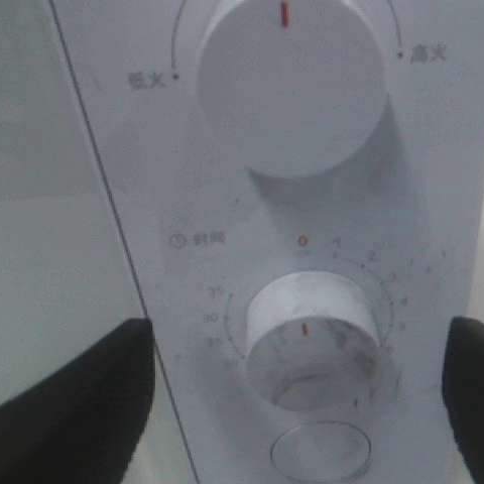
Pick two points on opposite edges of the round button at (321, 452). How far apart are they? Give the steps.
Real size ≈ 3.5 cm
Edge pixels: (271, 452), (369, 452)
Size in pixels = 369 - 271 = 98 px
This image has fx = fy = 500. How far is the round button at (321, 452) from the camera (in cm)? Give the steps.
Distance = focal length × real size / size in pixels = 500 × 3.5 / 98 = 17.9 cm
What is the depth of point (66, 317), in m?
0.192
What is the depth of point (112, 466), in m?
0.096
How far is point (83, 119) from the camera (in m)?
0.114
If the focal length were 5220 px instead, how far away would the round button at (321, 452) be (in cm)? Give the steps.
Distance = focal length × real size / size in pixels = 5220 × 3.5 / 98 = 186.4 cm
